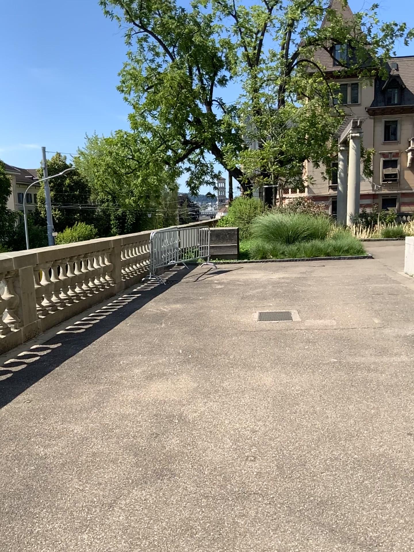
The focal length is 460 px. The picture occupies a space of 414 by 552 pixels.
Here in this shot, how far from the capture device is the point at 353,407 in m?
3.26

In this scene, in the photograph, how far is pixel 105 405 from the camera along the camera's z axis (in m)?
3.56

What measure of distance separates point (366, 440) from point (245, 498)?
932mm

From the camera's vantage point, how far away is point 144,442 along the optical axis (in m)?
2.98

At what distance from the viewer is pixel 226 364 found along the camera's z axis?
428cm

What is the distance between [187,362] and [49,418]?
1439 millimetres

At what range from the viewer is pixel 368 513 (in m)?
2.18

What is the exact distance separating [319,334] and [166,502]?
2.90 m

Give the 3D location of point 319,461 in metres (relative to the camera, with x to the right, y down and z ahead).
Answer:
(0.65, 1.10, 2.62)

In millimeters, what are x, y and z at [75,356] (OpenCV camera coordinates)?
(-1372, 902, 4820)

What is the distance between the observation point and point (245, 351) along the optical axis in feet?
15.0

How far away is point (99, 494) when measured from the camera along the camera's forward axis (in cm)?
245

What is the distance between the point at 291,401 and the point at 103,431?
1373 mm

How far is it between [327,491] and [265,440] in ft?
1.99

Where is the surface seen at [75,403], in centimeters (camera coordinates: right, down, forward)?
(-103, 105, 362)

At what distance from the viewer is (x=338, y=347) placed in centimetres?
443

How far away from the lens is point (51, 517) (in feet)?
7.50
